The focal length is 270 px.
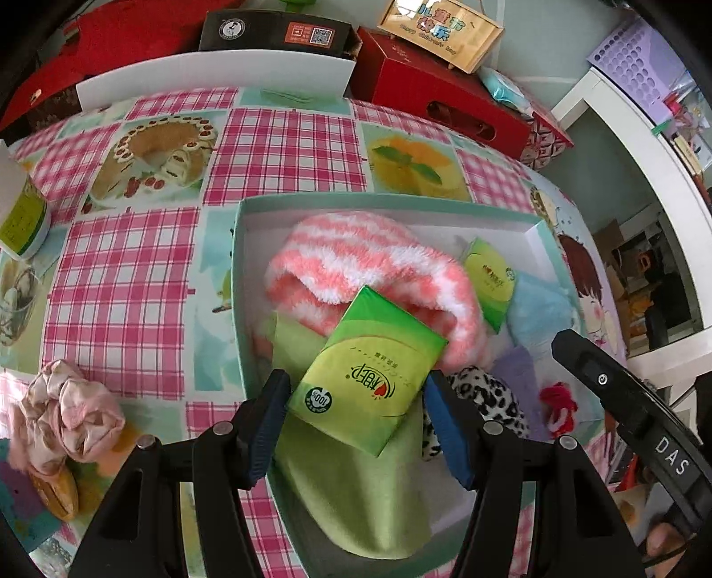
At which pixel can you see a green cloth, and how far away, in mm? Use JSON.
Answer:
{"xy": [356, 497], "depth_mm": 108}

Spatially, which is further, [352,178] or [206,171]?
[352,178]

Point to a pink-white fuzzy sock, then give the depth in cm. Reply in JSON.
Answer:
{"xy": [356, 262], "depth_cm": 12.1}

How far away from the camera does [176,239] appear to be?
144 millimetres

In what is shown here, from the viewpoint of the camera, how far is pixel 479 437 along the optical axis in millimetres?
71

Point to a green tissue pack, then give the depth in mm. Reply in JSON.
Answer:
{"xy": [371, 369], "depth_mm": 109}

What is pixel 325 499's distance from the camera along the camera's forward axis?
0.103 metres

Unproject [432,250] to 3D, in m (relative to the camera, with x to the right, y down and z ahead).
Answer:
(0.036, -0.025, 0.122)

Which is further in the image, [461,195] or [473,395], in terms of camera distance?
[461,195]

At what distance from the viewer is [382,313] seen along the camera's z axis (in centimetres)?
11.4

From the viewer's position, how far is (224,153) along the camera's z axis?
17.3cm

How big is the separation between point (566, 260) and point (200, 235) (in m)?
0.408

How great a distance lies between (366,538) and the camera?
0.100 meters

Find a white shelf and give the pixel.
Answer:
[645, 147]

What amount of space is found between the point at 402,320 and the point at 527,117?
58.7cm

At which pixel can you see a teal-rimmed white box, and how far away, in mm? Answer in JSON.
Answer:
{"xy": [382, 202], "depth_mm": 170}

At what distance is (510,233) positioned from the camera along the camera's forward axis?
24.4cm

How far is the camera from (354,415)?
0.344ft

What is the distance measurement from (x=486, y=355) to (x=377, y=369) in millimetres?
68

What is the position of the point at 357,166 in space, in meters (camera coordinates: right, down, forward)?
(0.002, -0.117, 0.208)

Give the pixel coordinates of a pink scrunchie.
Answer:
(66, 408)

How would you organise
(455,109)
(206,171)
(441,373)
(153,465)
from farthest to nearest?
(455,109) → (206,171) → (441,373) → (153,465)

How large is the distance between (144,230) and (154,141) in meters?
0.099
